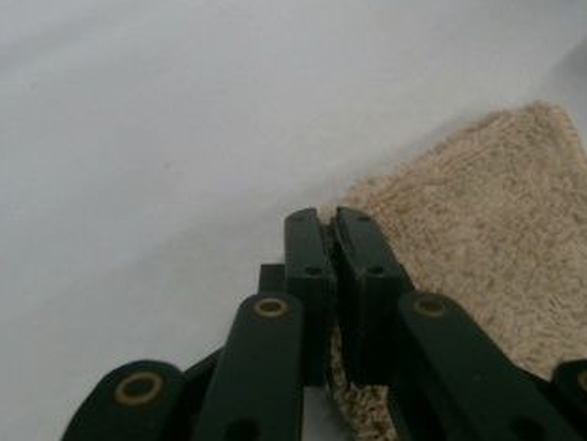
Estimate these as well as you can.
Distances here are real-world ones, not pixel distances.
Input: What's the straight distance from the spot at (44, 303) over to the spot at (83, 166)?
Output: The distance is about 0.043 m.
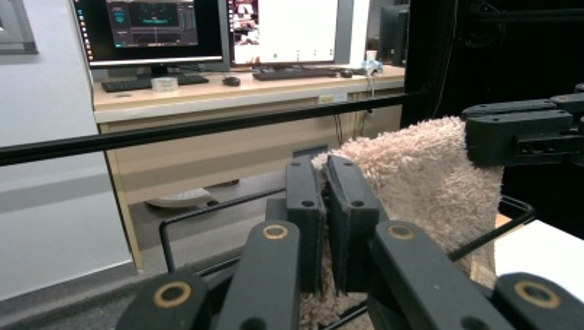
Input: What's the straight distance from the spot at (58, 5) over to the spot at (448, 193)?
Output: The distance is about 1.187 m.
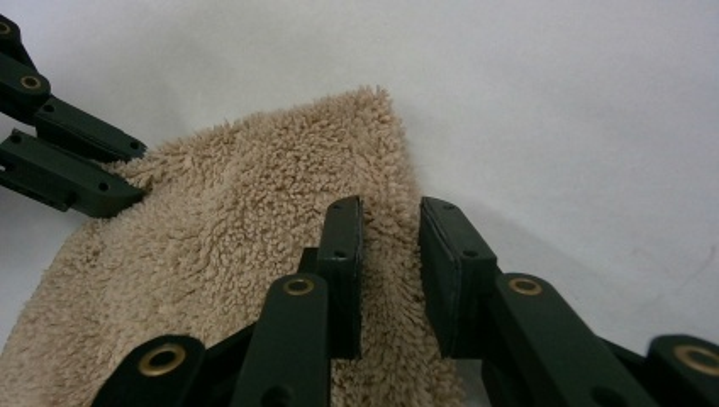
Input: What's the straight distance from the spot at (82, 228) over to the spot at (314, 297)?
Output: The distance is about 0.101 m.
